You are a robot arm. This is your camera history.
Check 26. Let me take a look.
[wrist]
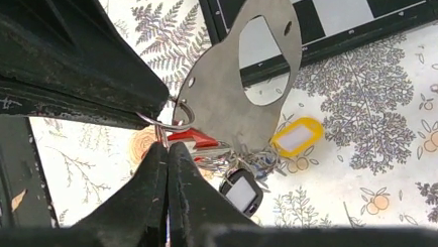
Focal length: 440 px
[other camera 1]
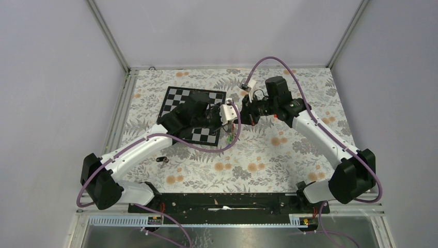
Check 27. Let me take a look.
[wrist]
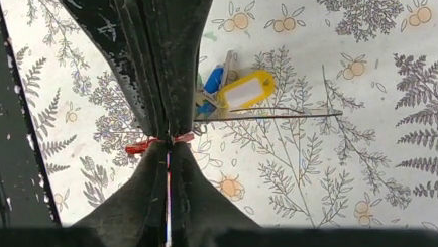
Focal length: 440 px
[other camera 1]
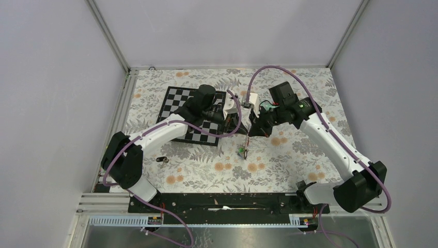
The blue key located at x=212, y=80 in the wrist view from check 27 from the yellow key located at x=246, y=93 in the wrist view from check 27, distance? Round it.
About 0.03 meters, straight-line.
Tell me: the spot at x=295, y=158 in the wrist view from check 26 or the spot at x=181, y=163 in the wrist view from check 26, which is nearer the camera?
Looks like the spot at x=181, y=163 in the wrist view from check 26.
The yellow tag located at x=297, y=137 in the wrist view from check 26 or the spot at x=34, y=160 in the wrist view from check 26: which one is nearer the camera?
The yellow tag located at x=297, y=137 in the wrist view from check 26 is nearer.
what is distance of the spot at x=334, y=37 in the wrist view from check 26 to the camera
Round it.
Maybe 0.34 meters.
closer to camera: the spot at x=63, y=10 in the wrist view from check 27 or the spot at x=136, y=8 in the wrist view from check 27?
The spot at x=136, y=8 in the wrist view from check 27, it seems.
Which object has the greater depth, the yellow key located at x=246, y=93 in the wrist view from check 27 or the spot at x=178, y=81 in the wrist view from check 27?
The yellow key located at x=246, y=93 in the wrist view from check 27 lies farther out.
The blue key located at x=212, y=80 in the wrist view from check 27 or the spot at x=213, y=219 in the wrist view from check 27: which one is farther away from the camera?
The blue key located at x=212, y=80 in the wrist view from check 27 is the more distant one.
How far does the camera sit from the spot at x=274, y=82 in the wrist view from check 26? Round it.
0.36 meters, roughly.
